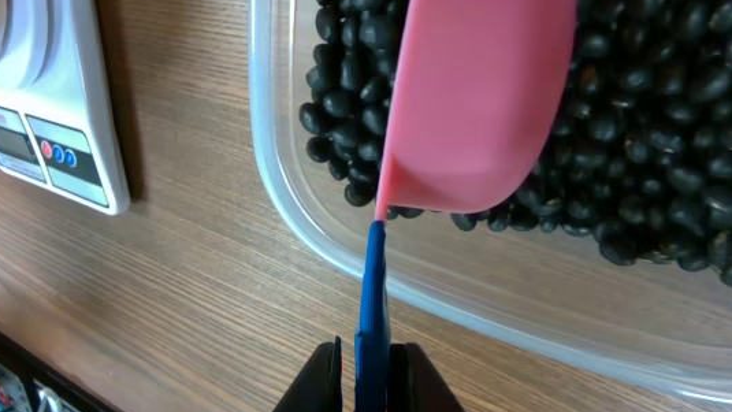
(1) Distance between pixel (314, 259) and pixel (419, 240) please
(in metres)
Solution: approx. 0.067m
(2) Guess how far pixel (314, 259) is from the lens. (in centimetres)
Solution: approx. 24.5cm
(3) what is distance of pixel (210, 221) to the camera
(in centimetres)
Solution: approx. 27.7cm
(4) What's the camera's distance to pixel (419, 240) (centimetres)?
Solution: approx. 20.8cm
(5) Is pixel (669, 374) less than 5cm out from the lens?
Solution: no
